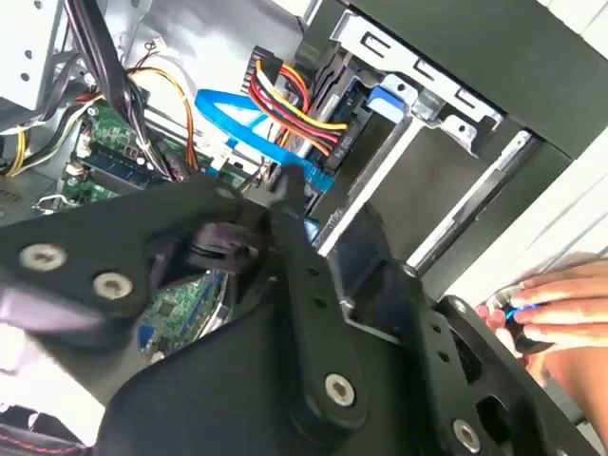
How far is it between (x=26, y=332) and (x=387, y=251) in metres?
0.10

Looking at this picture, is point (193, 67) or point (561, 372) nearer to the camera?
point (193, 67)

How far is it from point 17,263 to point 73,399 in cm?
2.4

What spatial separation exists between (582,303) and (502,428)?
0.36 meters

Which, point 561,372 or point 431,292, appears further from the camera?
point 561,372

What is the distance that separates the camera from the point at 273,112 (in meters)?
0.18

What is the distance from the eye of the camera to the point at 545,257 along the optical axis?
0.41m

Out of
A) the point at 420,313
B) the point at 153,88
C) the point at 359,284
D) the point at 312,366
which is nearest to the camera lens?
the point at 312,366

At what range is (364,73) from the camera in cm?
17.0

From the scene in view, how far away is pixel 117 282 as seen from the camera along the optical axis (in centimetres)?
6.6

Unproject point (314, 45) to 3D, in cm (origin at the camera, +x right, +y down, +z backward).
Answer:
(0.5, -7.0, -14.5)

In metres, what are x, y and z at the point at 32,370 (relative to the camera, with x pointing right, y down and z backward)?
(-0.044, 0.024, -0.061)

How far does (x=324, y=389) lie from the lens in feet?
0.20

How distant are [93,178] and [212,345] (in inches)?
12.43

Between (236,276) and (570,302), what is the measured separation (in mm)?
394

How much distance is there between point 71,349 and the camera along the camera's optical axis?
0.06 metres

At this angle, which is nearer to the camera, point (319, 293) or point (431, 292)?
point (319, 293)

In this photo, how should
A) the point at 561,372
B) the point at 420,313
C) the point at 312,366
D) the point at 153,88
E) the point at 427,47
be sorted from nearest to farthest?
the point at 312,366 < the point at 420,313 < the point at 427,47 < the point at 153,88 < the point at 561,372

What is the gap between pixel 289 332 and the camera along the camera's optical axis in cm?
7.3

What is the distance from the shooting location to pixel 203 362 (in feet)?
0.21

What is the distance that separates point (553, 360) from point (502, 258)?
0.36 meters

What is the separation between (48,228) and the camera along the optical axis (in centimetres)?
6.9

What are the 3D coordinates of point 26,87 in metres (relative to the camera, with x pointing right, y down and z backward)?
(-0.118, -0.059, -0.159)
